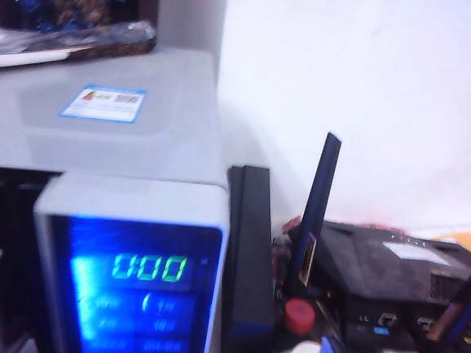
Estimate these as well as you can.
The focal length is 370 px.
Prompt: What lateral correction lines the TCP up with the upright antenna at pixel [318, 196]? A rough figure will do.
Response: 11 centimeters right.

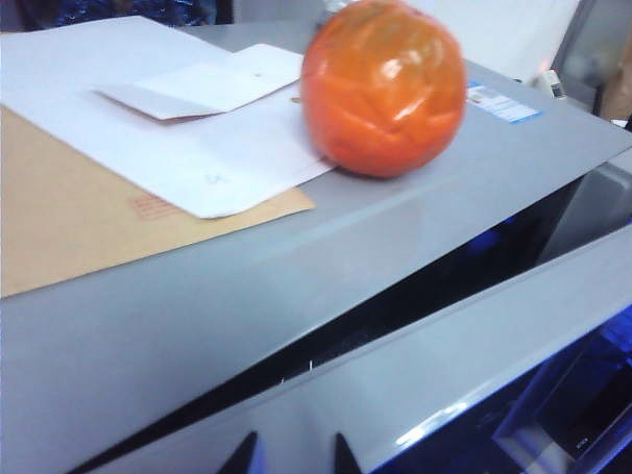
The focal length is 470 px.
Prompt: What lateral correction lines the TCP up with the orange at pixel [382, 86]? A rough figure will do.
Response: 2 centimeters right.

